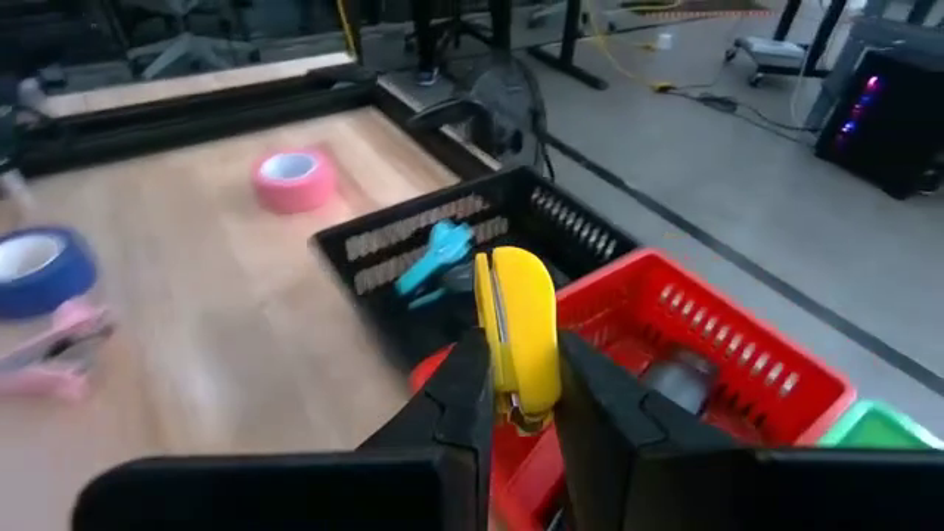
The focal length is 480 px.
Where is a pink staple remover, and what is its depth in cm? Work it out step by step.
Location: (47, 366)
Opposite edges: (37, 394), (73, 299)
Size in pixels = sqrt((73 - 37)^2 + (394 - 299)^2) = 102 px
True size: about 5.0 cm
Depth = focal length * true size / size in pixels = 480 * 5.0 / 102 = 23.5 cm
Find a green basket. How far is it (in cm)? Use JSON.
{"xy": [873, 427], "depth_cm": 19.0}
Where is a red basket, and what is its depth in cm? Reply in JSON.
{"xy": [640, 309], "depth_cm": 26.8}
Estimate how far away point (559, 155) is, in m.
2.130
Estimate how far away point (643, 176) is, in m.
2.025
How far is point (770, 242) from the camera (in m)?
1.710
